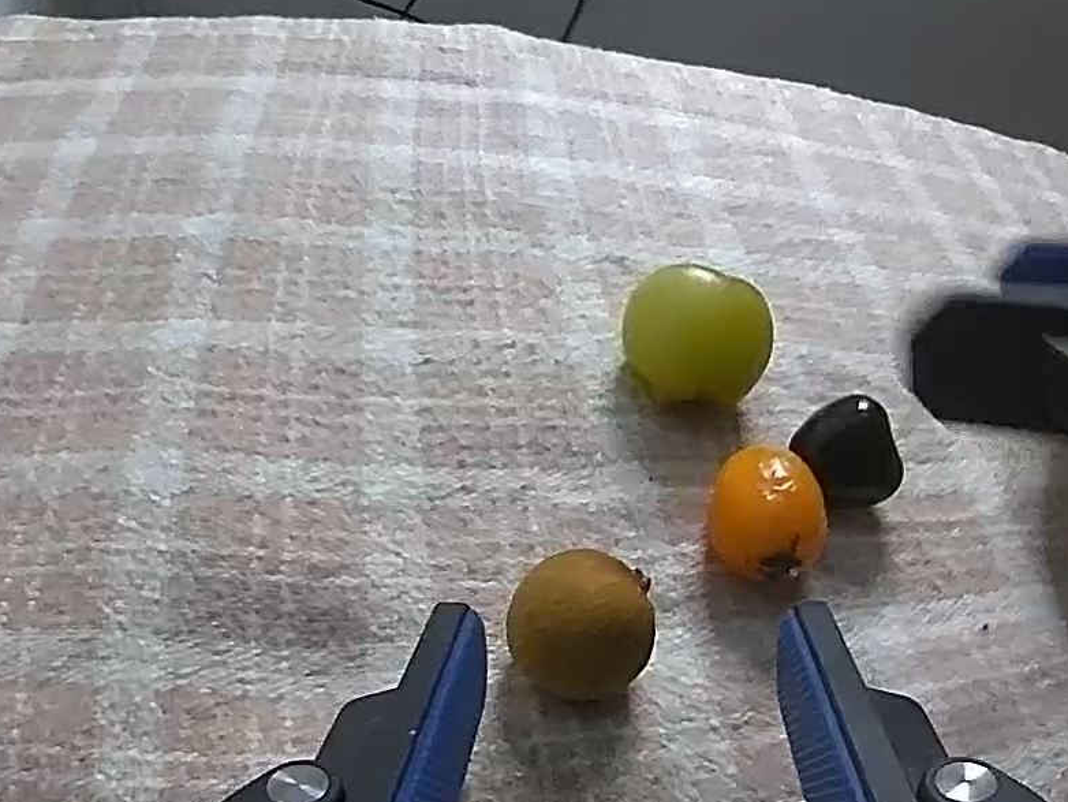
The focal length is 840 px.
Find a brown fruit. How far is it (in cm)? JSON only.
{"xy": [583, 619], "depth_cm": 13.1}
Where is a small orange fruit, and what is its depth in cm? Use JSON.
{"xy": [766, 502], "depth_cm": 16.0}
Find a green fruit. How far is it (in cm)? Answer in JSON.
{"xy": [698, 329], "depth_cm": 18.1}
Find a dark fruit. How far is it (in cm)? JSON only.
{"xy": [841, 440], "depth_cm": 17.8}
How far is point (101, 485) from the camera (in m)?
0.138
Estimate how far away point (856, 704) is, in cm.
9.1
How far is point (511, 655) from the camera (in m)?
0.143
